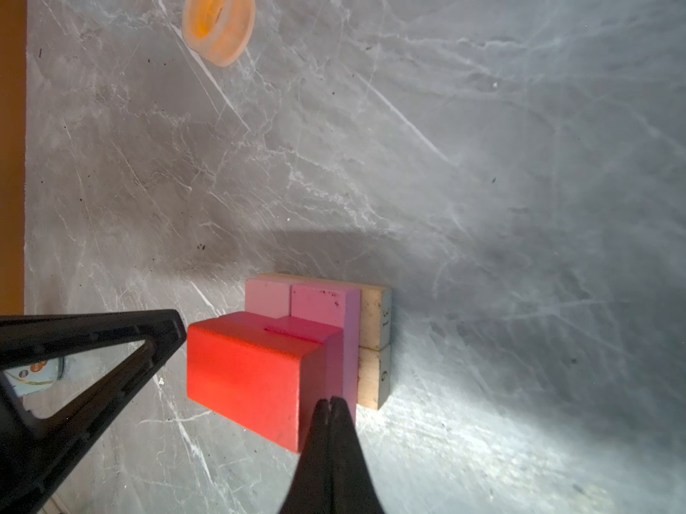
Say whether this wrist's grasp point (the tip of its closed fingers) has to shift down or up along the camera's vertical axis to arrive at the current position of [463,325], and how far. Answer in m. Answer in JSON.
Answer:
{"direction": "up", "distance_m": 0.021}

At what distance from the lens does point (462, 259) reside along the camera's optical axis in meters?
0.123

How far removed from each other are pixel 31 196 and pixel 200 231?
0.413m

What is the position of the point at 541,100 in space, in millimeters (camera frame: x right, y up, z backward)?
(74, 54, -109)

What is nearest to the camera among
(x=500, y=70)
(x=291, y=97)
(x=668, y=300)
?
(x=668, y=300)

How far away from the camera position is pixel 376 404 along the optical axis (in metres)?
0.128

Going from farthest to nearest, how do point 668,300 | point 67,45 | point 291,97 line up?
point 67,45 > point 291,97 > point 668,300

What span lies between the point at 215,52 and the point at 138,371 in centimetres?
18.1

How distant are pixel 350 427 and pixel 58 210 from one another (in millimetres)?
469

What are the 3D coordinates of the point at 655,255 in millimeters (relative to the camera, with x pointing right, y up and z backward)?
(99, 1, -96)

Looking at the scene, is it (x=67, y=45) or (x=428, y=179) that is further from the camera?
(x=67, y=45)

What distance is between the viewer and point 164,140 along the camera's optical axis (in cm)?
23.2

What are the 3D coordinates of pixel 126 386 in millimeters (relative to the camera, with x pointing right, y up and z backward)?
(-90, -51, -118)

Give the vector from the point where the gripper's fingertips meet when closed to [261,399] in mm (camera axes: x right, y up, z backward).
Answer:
(-23, 3, -3)

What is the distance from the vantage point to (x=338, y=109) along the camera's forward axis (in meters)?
0.151

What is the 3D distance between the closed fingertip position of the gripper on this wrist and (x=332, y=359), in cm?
1.9

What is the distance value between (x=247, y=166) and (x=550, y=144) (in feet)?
0.522

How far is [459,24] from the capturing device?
0.122 meters

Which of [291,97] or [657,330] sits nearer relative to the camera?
[657,330]

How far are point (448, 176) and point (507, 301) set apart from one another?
0.175ft

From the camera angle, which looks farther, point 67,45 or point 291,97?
point 67,45

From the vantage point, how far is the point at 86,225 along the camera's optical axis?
311mm

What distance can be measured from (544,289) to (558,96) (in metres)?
0.066

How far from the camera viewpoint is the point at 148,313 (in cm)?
12.4

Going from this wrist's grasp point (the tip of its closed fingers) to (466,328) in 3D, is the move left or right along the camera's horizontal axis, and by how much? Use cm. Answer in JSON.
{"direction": "right", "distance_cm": 5.6}

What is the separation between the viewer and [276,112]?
172mm

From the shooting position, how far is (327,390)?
0.350ft
